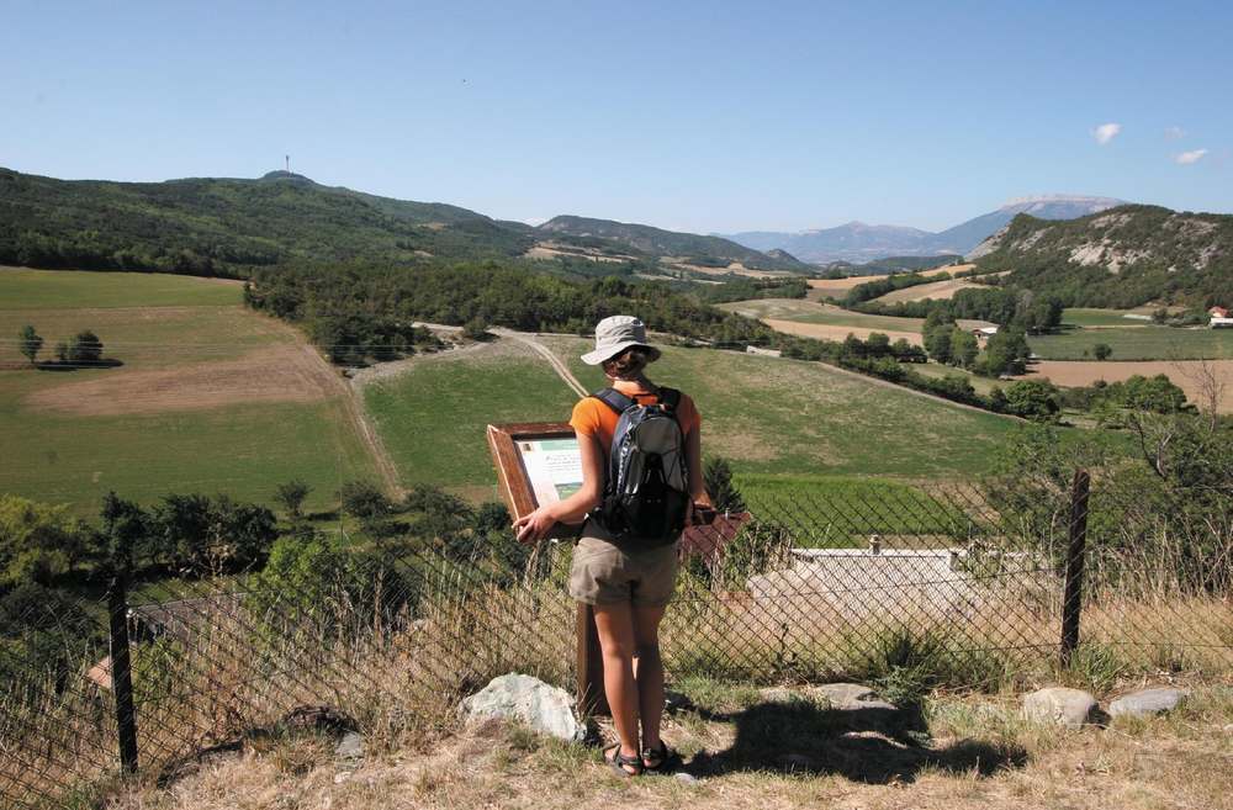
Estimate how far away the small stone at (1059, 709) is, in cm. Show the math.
Edge pixels: (1022, 700), (1096, 711)
Actual size ≈ 36.2 cm
Size in the image = √((1096 − 1022)² + (711 − 700)²) = 75 px
Focal length ≈ 800 px
Depth = focal length × actual size ÷ size in the image = 800 × 36.2 ÷ 75 = 386.1 cm
